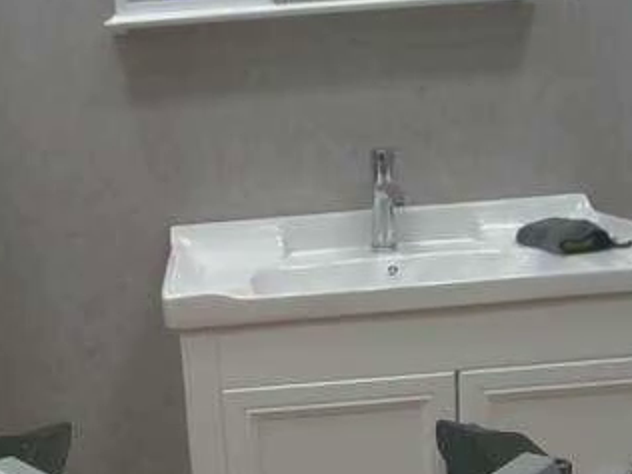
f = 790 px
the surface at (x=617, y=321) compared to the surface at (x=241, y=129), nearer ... The surface at (x=617, y=321)
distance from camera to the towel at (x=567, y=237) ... 1.4 m
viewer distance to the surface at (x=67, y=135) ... 1.4 m
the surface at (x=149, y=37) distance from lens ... 1.4 m
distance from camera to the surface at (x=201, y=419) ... 1.1 m
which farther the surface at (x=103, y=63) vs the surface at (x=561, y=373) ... The surface at (x=103, y=63)
